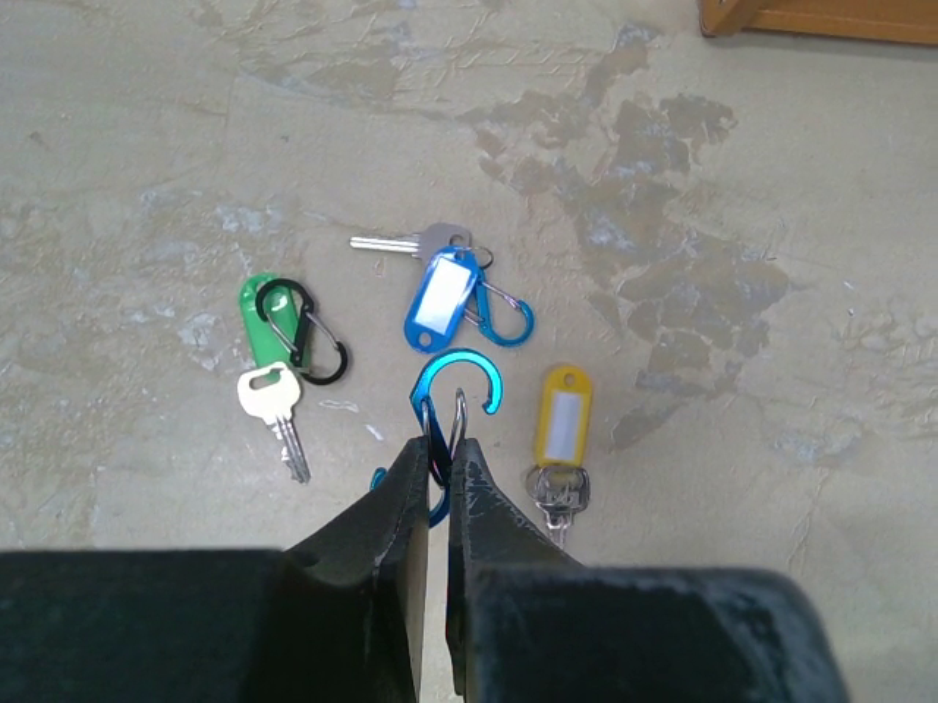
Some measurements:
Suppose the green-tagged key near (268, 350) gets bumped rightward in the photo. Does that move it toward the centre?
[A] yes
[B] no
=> [A] yes
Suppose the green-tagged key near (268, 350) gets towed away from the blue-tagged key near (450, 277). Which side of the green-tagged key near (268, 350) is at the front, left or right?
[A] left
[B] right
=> [A] left
